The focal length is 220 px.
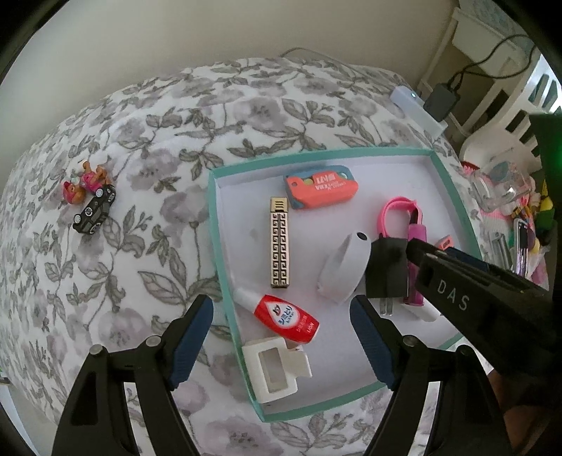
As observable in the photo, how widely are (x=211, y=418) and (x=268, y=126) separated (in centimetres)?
33.6

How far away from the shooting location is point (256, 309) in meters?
0.163

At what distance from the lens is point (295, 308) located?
0.528 ft

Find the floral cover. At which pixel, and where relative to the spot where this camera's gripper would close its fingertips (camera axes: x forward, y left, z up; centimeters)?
(147,147), offset (8.9, 16.9, 15.4)

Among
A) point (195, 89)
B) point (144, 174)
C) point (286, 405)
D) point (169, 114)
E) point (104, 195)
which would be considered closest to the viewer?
point (286, 405)

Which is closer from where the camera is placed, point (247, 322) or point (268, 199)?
point (247, 322)

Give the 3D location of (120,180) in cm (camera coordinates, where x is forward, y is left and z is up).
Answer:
(21.8, 21.0, 8.0)

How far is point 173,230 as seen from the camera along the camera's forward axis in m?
0.202

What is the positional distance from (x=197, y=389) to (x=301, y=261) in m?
0.158

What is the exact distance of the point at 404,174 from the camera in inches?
9.25

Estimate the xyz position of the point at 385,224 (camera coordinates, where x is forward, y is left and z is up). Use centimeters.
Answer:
(21.1, -11.3, 1.8)

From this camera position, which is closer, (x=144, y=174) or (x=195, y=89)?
(x=144, y=174)

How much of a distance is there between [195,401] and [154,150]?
0.285 meters

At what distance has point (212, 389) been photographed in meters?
0.157

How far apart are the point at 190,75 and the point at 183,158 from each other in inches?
8.94

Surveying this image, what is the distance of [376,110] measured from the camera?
27.6cm

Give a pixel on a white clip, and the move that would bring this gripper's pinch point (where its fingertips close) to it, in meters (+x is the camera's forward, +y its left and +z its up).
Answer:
(275,370), offset (0.026, 0.003, -0.073)

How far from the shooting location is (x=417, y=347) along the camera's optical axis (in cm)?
6.3

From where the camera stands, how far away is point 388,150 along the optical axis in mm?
218
